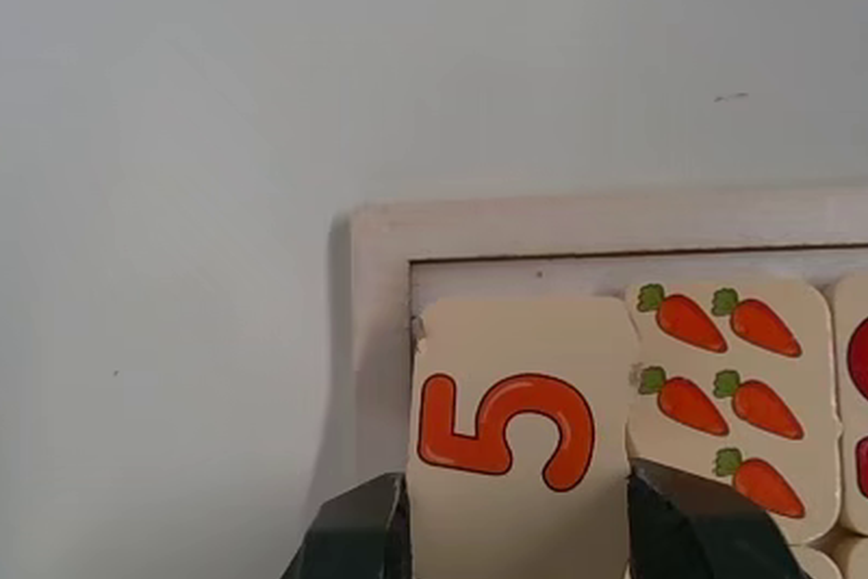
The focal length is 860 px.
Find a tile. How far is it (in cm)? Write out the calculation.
Pixel: (519, 382)
Opposite edges: (412, 435), (624, 444)
Span in the image = sqrt((624 - 412)^2 + (444 - 435)^2) = 212 px
Physical span ≈ 2.4 cm
Depth = focal length * physical span / span in the image = 860 * 2.4 / 212 = 9.7 cm
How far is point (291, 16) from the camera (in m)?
0.123
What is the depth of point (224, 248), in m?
0.121
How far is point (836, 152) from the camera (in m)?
0.119
